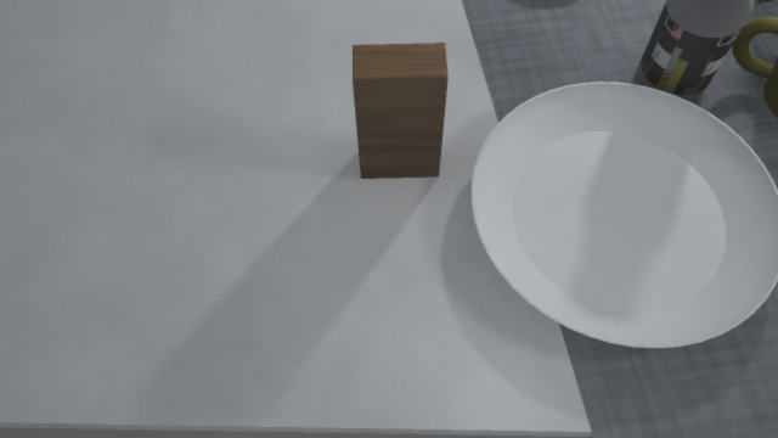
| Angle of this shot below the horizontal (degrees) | 60 |
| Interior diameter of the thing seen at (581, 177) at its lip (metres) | 0.178 |
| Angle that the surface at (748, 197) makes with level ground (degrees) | 33 |
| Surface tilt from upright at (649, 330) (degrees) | 58 |
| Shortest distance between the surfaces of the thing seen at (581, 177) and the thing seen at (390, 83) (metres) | 0.021 |
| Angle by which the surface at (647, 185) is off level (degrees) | 0 |
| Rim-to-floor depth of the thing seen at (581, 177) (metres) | 0.018 |
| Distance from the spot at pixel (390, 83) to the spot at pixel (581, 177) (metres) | 0.148 |
